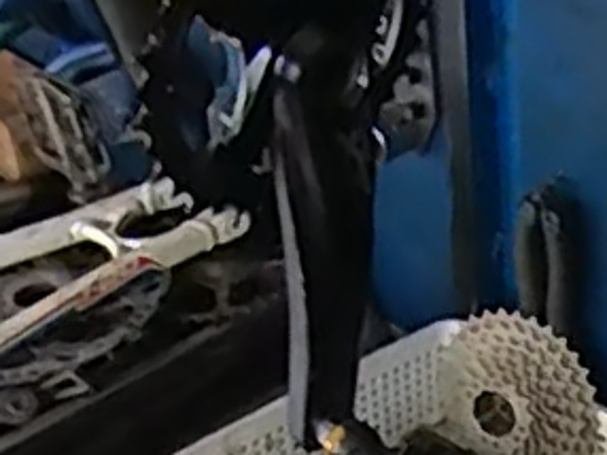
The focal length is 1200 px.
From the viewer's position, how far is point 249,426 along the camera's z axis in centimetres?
76.4

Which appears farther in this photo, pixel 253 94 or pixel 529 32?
pixel 529 32

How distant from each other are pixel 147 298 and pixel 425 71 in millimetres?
277

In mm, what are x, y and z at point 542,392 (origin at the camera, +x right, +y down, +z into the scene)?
(153, 105, 752)

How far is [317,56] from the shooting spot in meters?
0.43

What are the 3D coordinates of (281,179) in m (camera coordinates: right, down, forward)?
(-0.008, -0.017, 0.450)

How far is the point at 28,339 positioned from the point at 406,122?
30.4 centimetres

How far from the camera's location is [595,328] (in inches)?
28.96

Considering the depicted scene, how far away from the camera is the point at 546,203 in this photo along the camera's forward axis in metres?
0.73

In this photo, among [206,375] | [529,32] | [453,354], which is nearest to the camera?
[529,32]

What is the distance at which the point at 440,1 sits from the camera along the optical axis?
733mm

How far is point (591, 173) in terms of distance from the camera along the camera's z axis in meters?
0.70

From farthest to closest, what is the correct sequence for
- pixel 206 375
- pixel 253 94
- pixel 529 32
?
pixel 206 375 → pixel 529 32 → pixel 253 94

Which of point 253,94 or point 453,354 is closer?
point 253,94

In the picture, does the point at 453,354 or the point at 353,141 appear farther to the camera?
the point at 453,354

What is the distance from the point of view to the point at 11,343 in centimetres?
85.7

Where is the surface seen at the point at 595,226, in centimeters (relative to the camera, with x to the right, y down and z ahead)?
(17.7, -0.1, 71.4)

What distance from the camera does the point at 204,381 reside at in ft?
3.09

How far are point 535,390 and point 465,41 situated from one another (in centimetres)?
22.3

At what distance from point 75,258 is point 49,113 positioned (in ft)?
0.41

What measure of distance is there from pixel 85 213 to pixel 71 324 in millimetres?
114

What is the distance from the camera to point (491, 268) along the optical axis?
0.80m

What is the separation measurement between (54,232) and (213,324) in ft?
0.48
